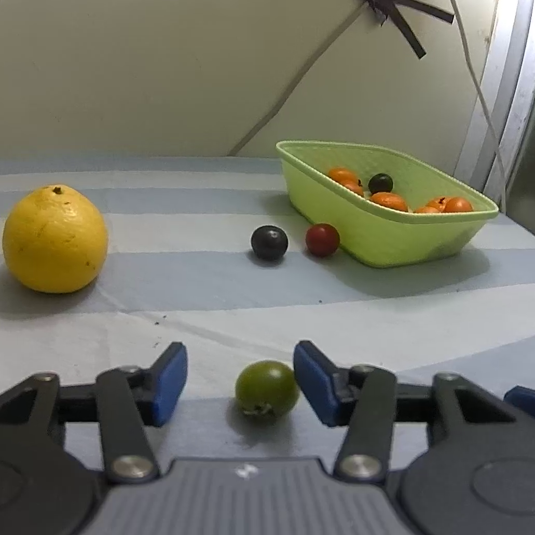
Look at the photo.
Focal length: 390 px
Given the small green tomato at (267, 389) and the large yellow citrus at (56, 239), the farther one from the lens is the large yellow citrus.
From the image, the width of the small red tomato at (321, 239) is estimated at 0.027 metres.
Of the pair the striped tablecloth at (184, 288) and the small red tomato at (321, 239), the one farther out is the small red tomato.
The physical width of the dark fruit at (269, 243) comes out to 0.027 metres.
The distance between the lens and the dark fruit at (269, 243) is 0.272 metres.
